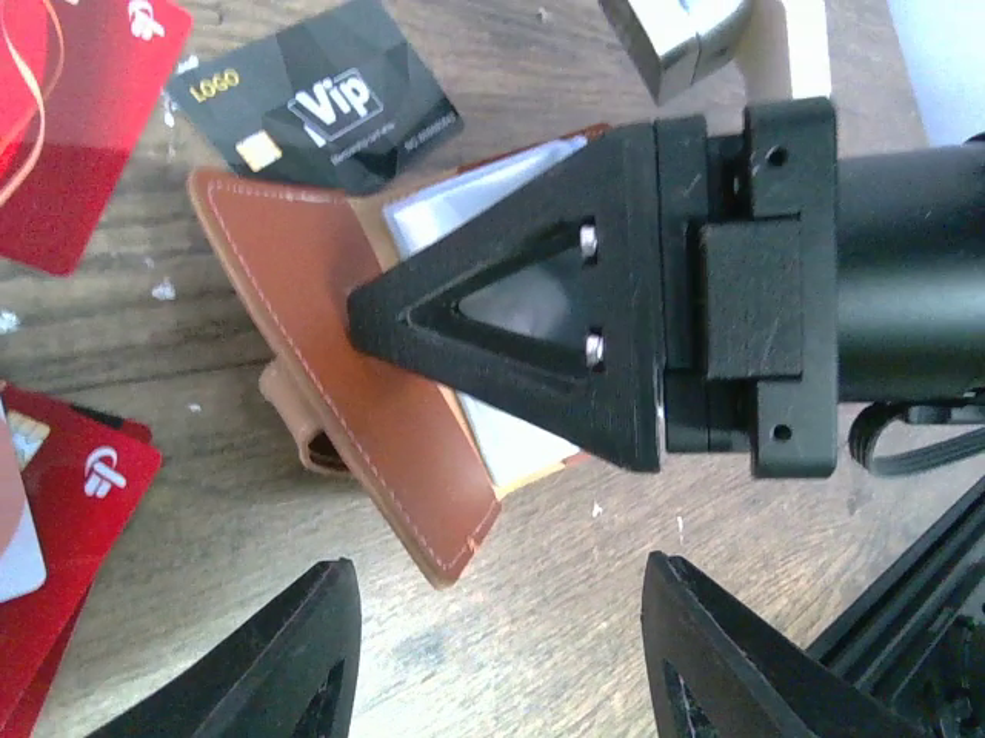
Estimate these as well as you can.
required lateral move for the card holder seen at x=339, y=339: left
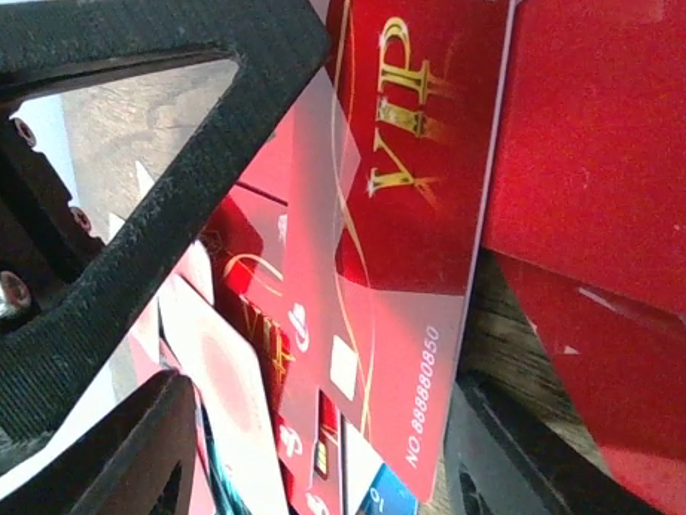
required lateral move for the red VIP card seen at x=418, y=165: right
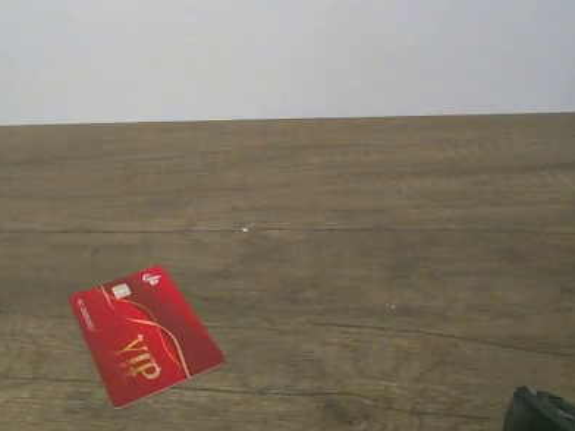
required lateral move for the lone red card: left
